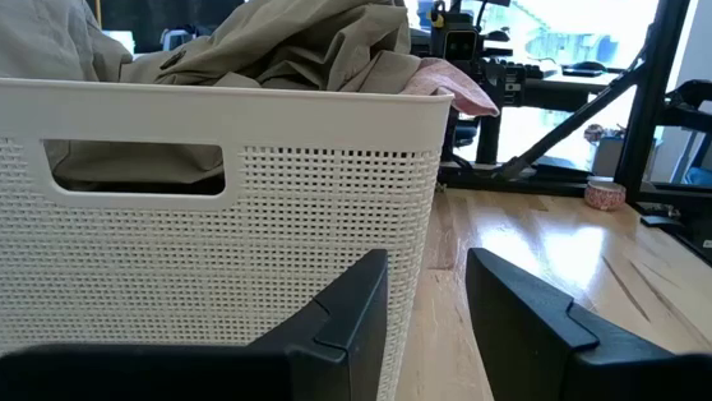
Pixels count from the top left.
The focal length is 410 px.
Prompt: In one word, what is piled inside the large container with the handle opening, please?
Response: Fabric

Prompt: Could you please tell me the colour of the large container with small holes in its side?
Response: Off-white

Prompt: how much farther is the surface at (x=576, y=38) compared to the surface at (x=128, y=136)
Response: 305.4 cm

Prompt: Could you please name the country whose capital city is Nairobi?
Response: Kenya

Prompt: Is the bin wall at (x=209, y=256) nearer than 30 cm to the camera or not?
Response: yes

Prompt: Estimate the real-world distance between the surface at (x=216, y=248) and the bin wall at (x=209, y=256).
Response: 0.6 cm

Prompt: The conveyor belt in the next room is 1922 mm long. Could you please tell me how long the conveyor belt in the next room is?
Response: The conveyor belt is 1922 mm long.

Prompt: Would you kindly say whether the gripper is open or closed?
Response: The gripper is open.

Prompt: Calculate the distance from the surface at (x=576, y=38) to the surface at (x=221, y=134).
Response: 380.0 cm

